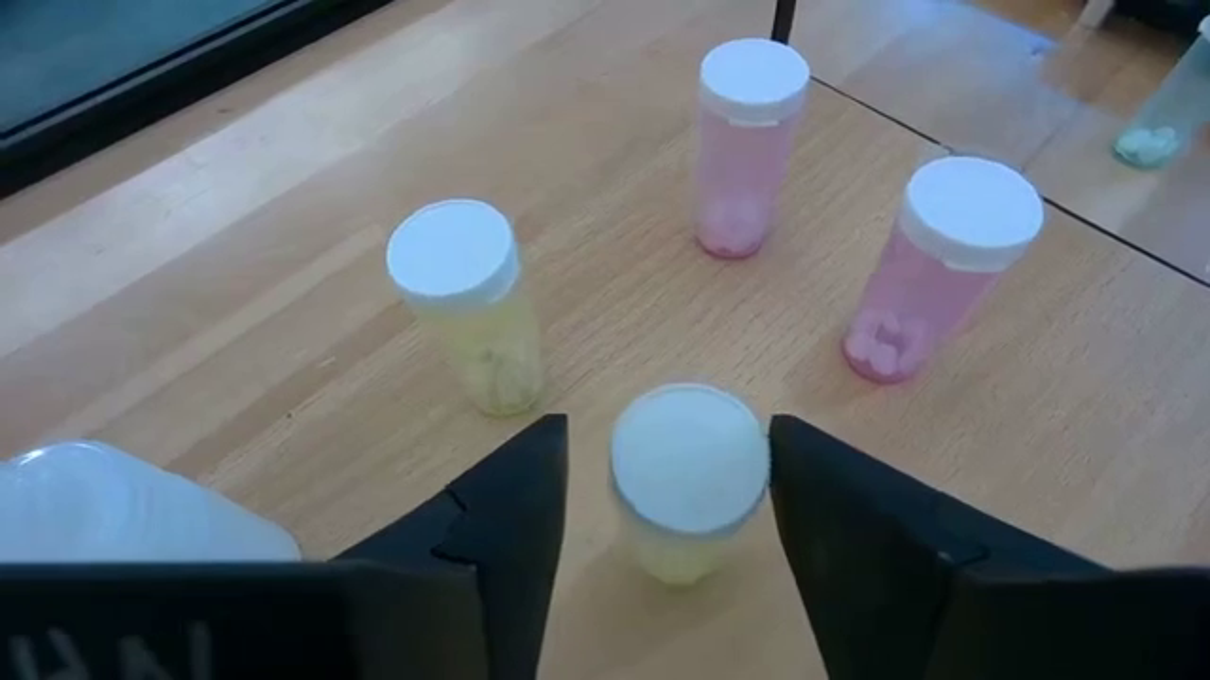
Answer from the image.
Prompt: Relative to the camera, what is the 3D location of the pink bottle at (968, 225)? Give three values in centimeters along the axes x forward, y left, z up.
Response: 12.3, -7.3, 2.4

